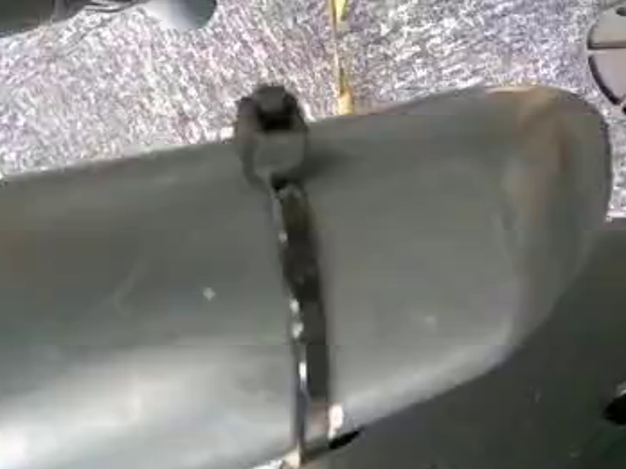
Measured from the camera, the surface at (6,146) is 104 cm away.
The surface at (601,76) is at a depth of 54 cm.
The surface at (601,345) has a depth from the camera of 11 cm.
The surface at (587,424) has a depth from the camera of 10 cm.
